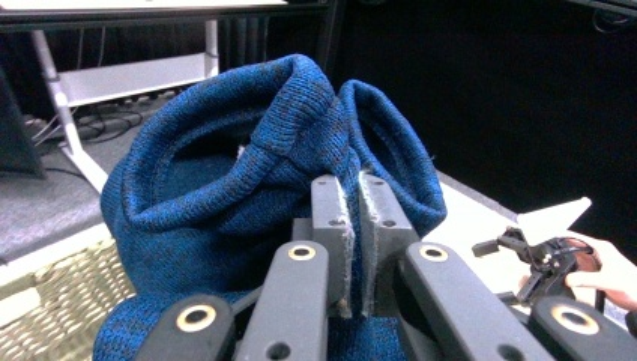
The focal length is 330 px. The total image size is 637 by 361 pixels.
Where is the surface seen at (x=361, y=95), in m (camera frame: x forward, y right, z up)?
(0.153, 0.020, 0.040)

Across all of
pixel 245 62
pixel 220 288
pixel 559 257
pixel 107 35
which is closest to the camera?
pixel 220 288

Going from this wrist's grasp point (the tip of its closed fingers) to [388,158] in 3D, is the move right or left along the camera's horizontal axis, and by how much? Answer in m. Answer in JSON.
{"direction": "right", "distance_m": 0.026}

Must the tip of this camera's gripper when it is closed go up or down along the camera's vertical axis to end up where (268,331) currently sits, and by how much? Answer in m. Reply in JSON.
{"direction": "down", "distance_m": 0.017}

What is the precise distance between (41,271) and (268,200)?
0.927 ft

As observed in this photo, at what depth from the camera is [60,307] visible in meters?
0.31

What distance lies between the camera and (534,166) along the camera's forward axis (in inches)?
52.21

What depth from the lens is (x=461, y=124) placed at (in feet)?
4.75

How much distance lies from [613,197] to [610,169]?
0.11 meters

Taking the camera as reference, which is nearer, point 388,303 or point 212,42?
point 388,303

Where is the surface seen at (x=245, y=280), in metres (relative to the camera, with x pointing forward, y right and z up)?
(0.132, -0.030, -0.040)

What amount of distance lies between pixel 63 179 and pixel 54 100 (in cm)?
33.9

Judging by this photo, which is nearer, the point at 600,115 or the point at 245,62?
the point at 600,115

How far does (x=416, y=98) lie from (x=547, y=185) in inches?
26.00

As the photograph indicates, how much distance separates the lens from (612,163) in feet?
3.79

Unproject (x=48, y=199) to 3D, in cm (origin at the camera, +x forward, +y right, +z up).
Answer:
(132.0, -110.2, -7.6)

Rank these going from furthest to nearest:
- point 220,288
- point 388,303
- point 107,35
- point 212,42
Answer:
point 212,42 > point 107,35 > point 220,288 > point 388,303

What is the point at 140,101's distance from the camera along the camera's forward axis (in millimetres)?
2045

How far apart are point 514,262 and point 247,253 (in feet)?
1.86

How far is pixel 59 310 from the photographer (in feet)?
1.01

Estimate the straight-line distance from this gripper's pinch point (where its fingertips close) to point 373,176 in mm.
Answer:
18

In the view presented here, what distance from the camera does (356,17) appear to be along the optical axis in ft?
5.22

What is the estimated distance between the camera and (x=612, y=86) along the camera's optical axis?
107.1cm

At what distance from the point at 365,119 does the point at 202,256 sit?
9.8 centimetres

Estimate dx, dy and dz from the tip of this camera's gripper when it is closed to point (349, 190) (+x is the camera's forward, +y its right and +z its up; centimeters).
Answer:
(0.3, 0.1, 0.4)

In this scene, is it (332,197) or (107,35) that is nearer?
(332,197)

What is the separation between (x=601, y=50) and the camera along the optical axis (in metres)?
1.05
